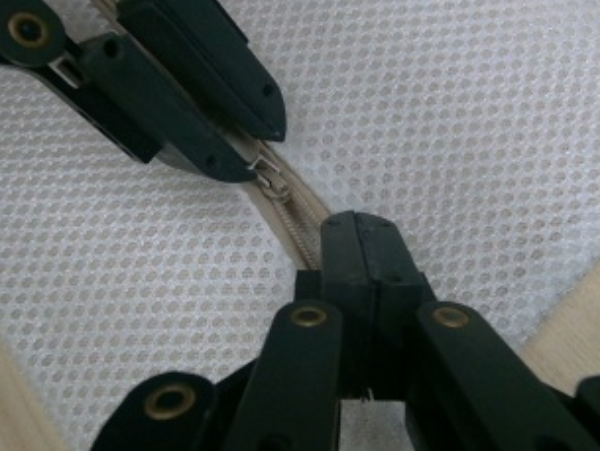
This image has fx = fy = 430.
distance between the spot at pixel 565,156 and the beige zipper tape at 296,225: 8 centimeters.
viewer distance to the beige zipper tape at 296,225: 11 centimeters.
range to the spot at pixel 443,420: 6 centimeters.
